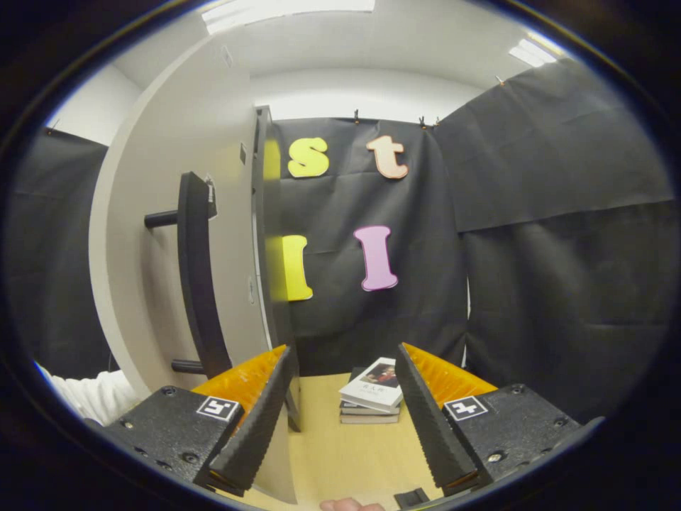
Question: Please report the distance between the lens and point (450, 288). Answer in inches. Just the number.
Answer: 36.2

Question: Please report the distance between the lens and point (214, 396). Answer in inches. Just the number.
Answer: 2.8

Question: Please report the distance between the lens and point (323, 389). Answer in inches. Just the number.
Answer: 25.6

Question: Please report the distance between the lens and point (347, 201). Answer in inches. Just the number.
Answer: 37.4

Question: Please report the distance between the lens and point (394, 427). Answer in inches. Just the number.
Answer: 16.5

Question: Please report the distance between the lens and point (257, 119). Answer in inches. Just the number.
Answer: 16.2

